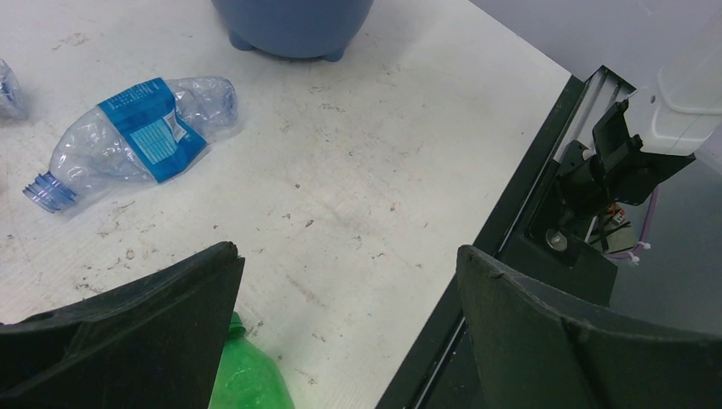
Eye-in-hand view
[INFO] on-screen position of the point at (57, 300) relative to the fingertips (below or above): below
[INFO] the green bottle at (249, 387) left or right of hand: left
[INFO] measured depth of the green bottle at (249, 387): 0.266 m
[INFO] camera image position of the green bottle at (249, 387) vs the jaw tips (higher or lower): lower
